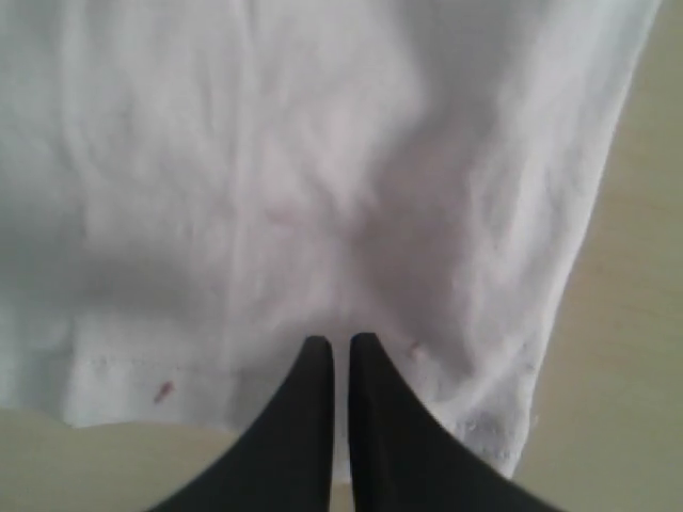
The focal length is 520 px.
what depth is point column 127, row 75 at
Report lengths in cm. 12.0 centimetres
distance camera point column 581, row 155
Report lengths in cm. 11.9 centimetres
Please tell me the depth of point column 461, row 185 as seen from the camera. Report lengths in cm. 12.3 centimetres
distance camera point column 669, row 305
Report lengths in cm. 13.0 centimetres
